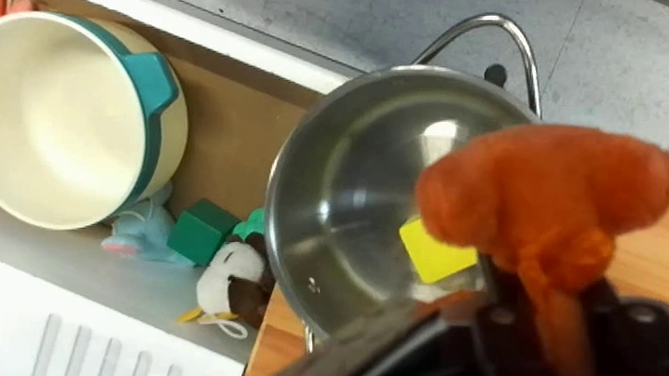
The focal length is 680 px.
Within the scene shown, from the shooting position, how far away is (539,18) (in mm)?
902

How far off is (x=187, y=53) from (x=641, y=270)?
0.304m

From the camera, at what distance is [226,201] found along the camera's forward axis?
473 millimetres

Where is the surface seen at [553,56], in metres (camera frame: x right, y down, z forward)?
(0.297, -0.180, 0.904)

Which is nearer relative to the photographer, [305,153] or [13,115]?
[305,153]

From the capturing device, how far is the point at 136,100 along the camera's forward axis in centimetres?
39.9

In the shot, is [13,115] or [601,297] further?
[13,115]

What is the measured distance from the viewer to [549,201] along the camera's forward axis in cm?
13.9

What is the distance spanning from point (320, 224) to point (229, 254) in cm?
10.5

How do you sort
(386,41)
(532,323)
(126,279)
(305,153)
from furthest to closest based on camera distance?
(386,41), (126,279), (305,153), (532,323)

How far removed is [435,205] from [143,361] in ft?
0.953

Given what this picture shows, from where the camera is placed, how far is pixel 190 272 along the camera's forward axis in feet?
1.477

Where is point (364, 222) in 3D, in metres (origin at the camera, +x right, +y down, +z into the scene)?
(0.016, 0.018, 0.347)

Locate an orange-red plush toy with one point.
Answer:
(552, 181)

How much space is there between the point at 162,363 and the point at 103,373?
0.037 metres

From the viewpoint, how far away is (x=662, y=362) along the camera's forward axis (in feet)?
0.326

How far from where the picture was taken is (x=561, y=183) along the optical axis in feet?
0.459

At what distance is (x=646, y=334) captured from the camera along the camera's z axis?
0.114m
